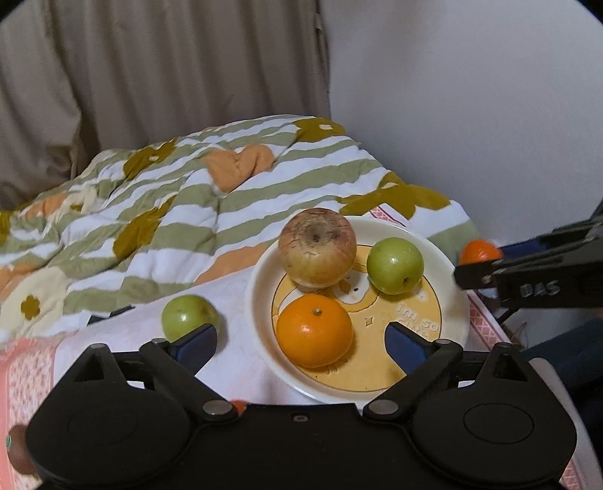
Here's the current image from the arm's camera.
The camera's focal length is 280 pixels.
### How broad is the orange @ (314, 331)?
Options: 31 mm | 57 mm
57 mm

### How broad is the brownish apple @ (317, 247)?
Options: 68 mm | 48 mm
68 mm

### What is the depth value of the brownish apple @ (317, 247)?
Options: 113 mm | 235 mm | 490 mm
235 mm

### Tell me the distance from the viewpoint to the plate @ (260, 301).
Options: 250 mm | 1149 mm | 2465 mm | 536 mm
250 mm

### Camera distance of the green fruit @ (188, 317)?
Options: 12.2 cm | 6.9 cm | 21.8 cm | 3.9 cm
21.8 cm

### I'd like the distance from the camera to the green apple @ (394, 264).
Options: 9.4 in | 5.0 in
9.4 in

